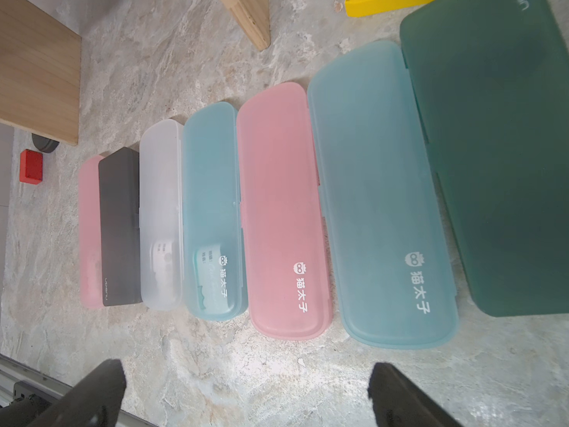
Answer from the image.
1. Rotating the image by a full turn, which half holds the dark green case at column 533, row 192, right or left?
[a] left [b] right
[b]
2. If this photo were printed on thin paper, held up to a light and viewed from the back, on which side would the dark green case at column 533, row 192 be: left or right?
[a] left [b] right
[a]
